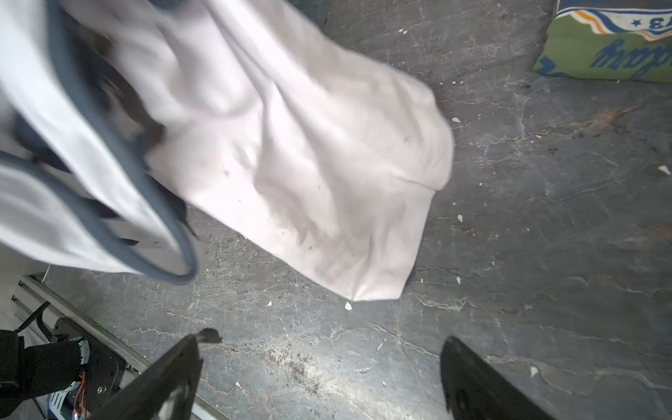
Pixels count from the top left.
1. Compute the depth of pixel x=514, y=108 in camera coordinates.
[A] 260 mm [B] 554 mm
[A]
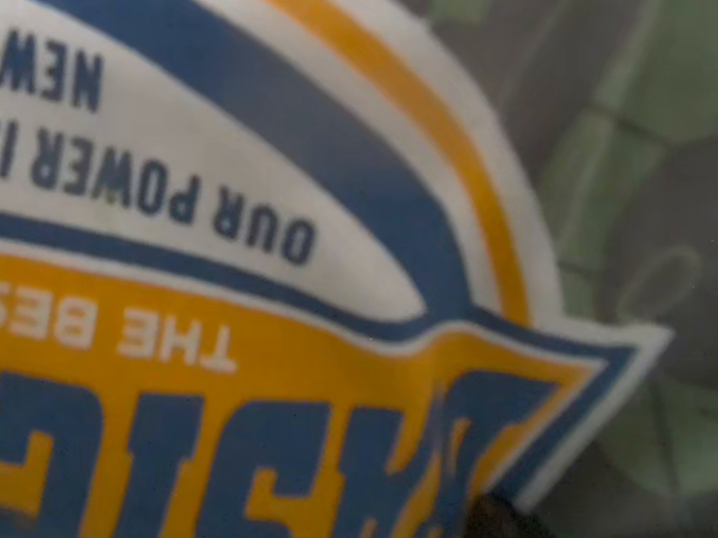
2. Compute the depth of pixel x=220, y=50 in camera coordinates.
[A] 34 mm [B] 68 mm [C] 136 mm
[B]
